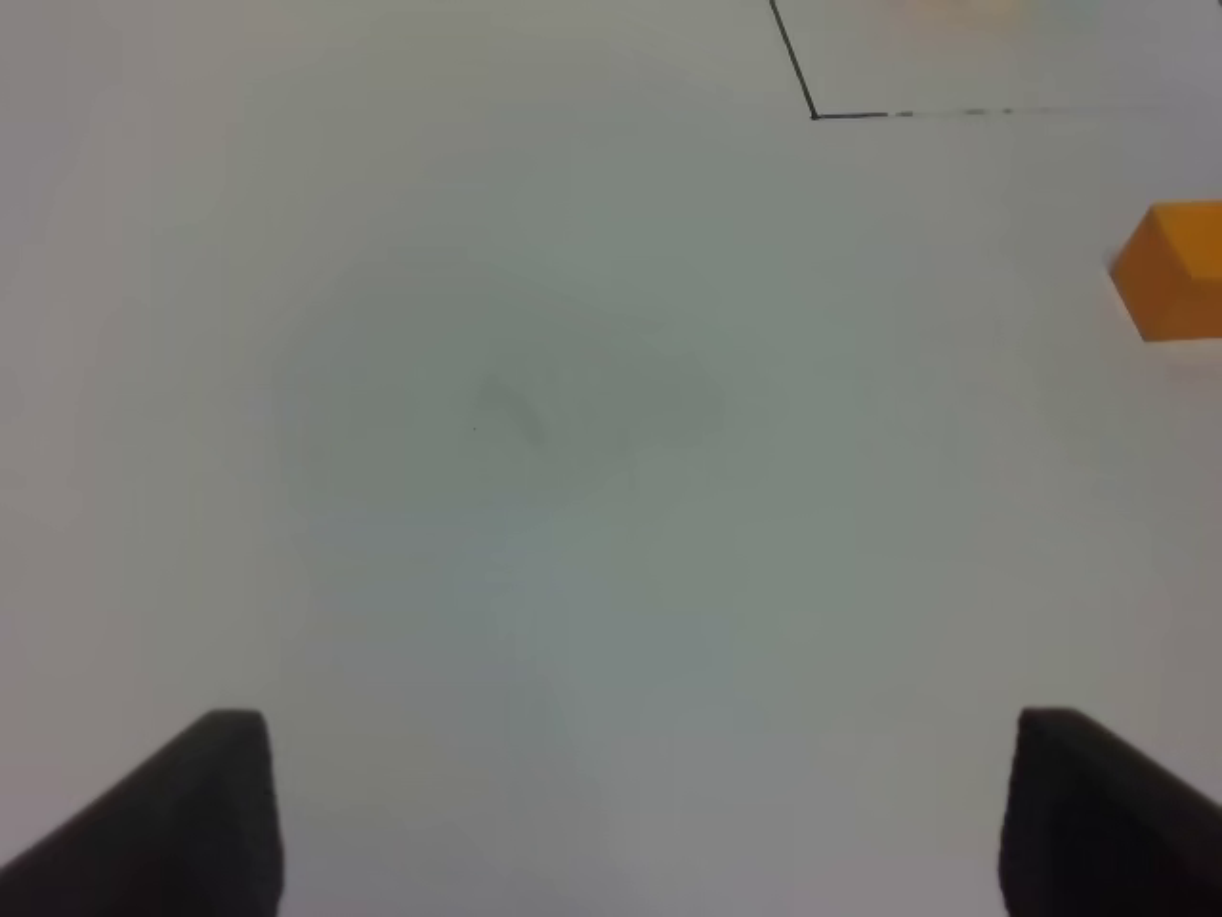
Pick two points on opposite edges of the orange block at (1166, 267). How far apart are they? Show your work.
Physical span ≈ 5.1 cm
Opposite edges: (1166, 203), (1166, 339)
Apparent span = 339 − 203 = 136 px
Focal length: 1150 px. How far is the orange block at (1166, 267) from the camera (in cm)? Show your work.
Depth = focal length × physical span / apparent span = 1150 × 5.1 / 136 = 43.1 cm
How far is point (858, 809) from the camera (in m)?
0.33
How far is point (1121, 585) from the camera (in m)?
0.38
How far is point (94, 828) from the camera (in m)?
0.09
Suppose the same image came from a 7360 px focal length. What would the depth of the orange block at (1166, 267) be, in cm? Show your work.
Depth = focal length × physical span / apparent span = 7360 × 5.1 / 136 = 276.0 cm
